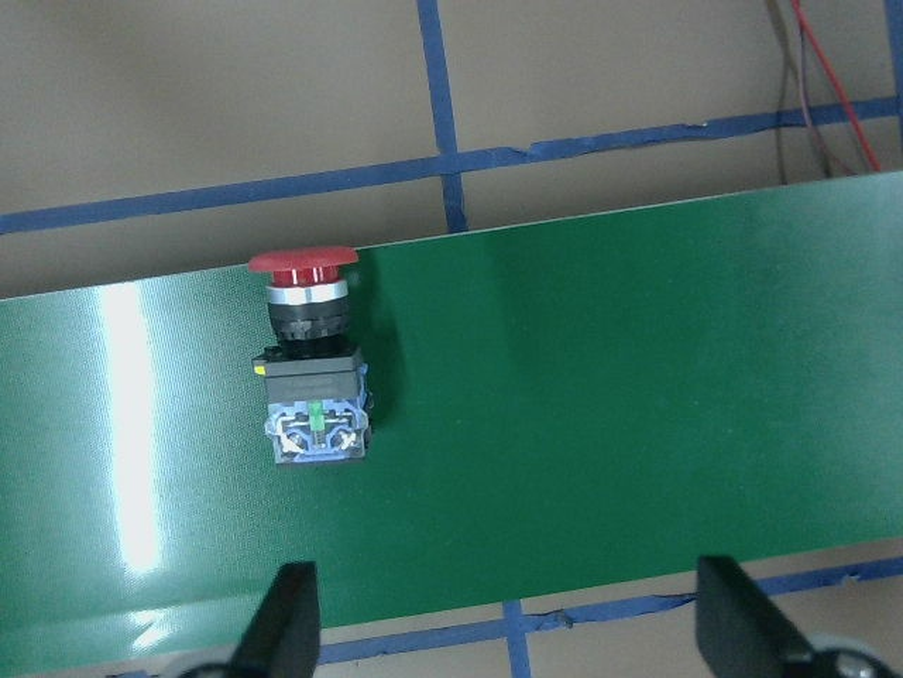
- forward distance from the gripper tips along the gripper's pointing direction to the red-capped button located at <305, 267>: 0.081 meters
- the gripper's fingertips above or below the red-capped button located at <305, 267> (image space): below
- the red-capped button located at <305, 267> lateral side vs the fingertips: left
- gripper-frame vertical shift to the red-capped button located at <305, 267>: up by 0.074 meters
